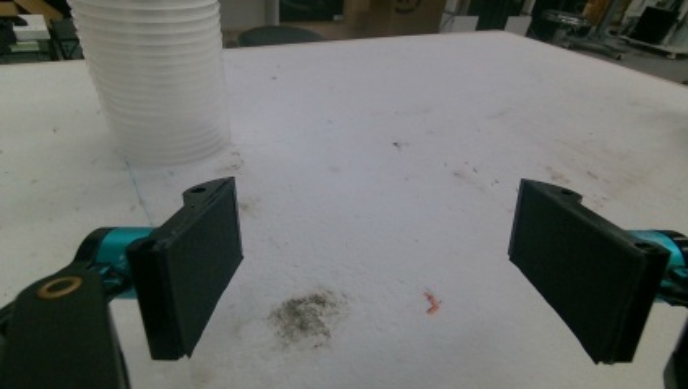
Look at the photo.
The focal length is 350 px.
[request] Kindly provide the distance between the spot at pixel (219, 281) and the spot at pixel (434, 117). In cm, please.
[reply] Roughly 26.3 cm in a straight line.
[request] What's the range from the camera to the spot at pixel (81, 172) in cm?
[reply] Close to 19.8 cm.
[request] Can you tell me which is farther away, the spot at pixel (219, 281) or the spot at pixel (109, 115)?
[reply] The spot at pixel (109, 115) is farther.
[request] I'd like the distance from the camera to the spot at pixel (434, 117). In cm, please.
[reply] 31.0 cm from the camera.
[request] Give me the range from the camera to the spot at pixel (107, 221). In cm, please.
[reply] About 17.2 cm.
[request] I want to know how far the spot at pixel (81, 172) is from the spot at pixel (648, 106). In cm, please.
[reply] Somewhere around 55.2 cm.
